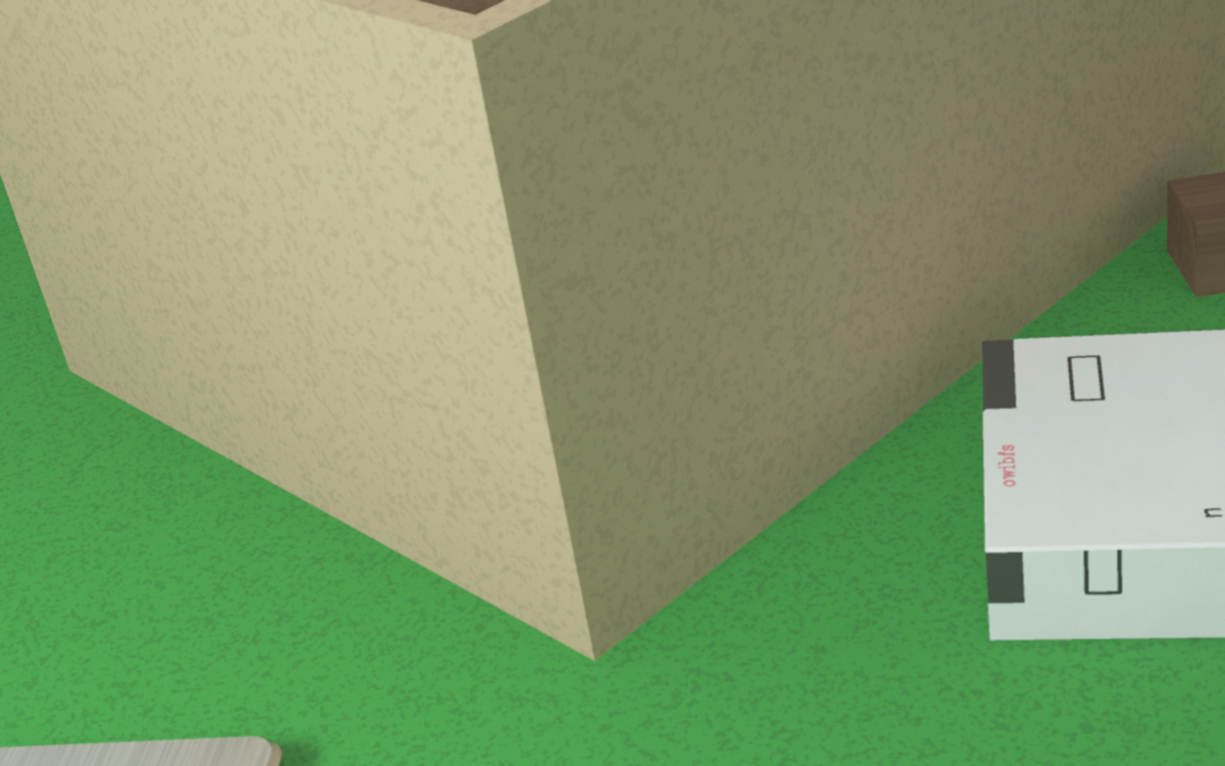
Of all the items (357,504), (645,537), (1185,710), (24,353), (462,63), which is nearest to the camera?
(462,63)

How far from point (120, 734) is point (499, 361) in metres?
0.14

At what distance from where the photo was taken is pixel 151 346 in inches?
23.34

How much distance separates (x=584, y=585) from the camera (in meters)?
0.47

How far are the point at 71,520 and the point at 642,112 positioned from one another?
24.3 cm

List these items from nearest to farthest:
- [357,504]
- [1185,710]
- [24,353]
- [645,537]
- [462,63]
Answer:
[462,63]
[1185,710]
[645,537]
[357,504]
[24,353]

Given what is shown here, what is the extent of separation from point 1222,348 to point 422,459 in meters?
0.22

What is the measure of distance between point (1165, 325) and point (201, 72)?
0.29 meters

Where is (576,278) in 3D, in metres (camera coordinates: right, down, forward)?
(-0.008, -0.024, 0.439)

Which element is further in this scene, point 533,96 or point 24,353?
point 24,353

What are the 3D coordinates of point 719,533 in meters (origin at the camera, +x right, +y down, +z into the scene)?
(0.028, 0.040, 0.507)

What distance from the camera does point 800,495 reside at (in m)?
0.53

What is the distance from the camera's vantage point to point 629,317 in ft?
1.50

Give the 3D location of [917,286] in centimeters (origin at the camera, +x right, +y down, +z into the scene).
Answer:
(8.7, -2.7, 53.9)

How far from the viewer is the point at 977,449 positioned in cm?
53.8

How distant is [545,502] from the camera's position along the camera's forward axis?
464 millimetres

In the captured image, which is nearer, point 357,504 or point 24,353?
point 357,504

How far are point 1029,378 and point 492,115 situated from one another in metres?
0.18

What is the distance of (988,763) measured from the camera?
0.43 meters

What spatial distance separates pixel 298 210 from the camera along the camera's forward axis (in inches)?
19.03

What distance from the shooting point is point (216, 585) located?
536 mm

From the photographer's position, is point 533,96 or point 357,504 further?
point 357,504

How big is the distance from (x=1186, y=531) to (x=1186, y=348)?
8.1 centimetres
